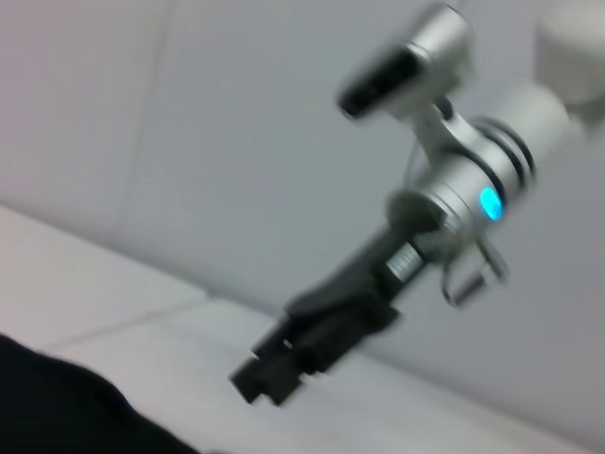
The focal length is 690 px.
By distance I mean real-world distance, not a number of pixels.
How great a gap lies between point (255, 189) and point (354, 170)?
0.133 metres

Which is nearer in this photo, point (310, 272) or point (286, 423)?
point (286, 423)

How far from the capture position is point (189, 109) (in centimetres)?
91.0

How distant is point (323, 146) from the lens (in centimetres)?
86.4

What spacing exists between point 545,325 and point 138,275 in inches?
19.58

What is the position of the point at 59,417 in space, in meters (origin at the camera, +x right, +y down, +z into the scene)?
(-0.172, 0.135, 0.486)

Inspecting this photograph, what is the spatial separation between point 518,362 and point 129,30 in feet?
2.124

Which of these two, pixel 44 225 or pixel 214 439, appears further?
pixel 44 225

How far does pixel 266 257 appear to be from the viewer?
899 millimetres

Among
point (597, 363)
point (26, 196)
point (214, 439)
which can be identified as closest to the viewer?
point (214, 439)

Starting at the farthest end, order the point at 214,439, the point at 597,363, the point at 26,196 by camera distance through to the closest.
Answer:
the point at 26,196 → the point at 597,363 → the point at 214,439

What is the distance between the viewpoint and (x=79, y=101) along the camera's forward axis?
3.124 ft

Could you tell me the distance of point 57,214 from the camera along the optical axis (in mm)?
984

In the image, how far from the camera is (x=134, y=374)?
0.597 m

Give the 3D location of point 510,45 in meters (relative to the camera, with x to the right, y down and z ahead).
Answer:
(0.234, -0.205, 0.794)

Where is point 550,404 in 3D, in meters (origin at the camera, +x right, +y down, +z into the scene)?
(0.286, 0.206, 0.812)

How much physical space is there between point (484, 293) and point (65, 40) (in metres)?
0.646

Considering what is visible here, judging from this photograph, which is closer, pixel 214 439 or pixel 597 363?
pixel 214 439

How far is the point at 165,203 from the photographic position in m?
0.934

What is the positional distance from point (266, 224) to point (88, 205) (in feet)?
0.872

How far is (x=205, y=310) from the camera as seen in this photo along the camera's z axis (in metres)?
0.829

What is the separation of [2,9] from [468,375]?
0.791m

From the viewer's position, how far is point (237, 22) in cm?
87.7
